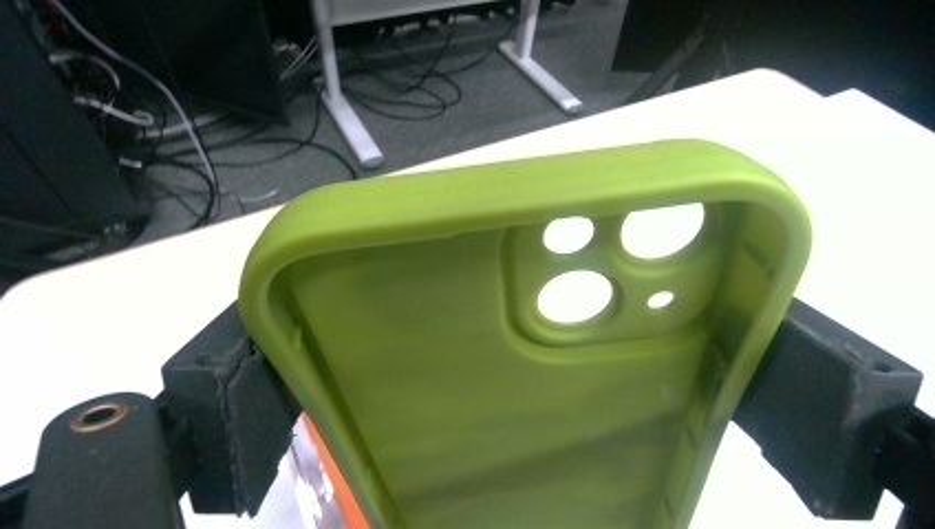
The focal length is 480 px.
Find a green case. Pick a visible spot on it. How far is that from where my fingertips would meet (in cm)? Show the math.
Where the fingertips would meet: pixel (508, 296), depth: about 11.4 cm
Green case: pixel (497, 364), depth: about 8.3 cm
Forward = object depth - fingertip depth = 8.3 - 11.4 = -3.1 cm
Right of the fingertips: about -0.4 cm
Down from the fingertips: about 1.0 cm
Distance = sqrt(forward^2 + right^2 + down^2) = sqrt((-3.1)^2 + (-0.4)^2 + 1.0^2) = 3.3 cm
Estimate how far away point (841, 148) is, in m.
0.444
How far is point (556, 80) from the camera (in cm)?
181.4
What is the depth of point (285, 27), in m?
1.755
